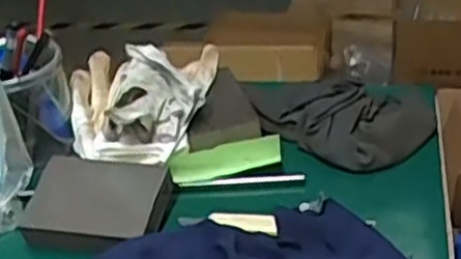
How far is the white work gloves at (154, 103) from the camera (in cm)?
65.9
